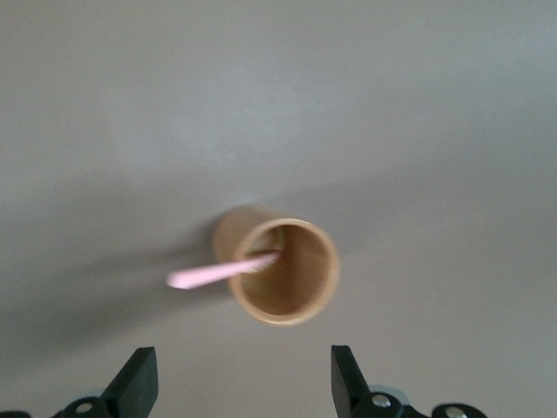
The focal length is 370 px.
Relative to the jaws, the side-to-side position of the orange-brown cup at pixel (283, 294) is 2.6 cm to the right.
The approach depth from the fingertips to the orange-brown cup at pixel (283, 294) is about 16.7 cm.
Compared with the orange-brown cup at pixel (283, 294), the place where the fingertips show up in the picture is lower.
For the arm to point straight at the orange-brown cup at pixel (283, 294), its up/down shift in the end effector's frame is 2.3 cm down.
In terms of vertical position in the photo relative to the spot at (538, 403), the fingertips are further up.
